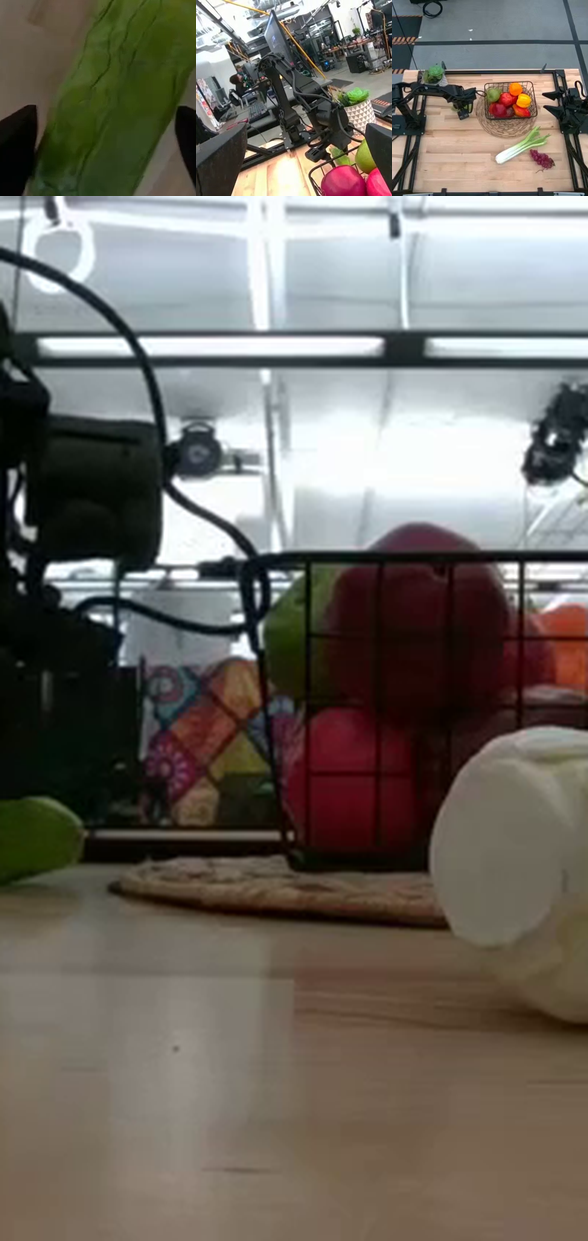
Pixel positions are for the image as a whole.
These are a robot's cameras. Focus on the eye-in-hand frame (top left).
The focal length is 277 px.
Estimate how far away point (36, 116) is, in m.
0.102
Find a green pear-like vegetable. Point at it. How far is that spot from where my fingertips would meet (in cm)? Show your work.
Where the fingertips would meet: at (111, 120), depth ≈ 11.0 cm
Green pear-like vegetable: at (131, 78), depth ≈ 8.7 cm
Forward = object depth − fingertip depth = 8.7 − 11.0 = -2.3 cm
Right of the fingertips ≈ 0.4 cm
Down from the fingertips ≈ -1.7 cm
Total distance = √(forward² + right² + down²) = √((-2.3)² + 0.4² + (-1.7)²) = 2.9 cm
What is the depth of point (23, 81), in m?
0.116
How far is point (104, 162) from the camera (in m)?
0.090
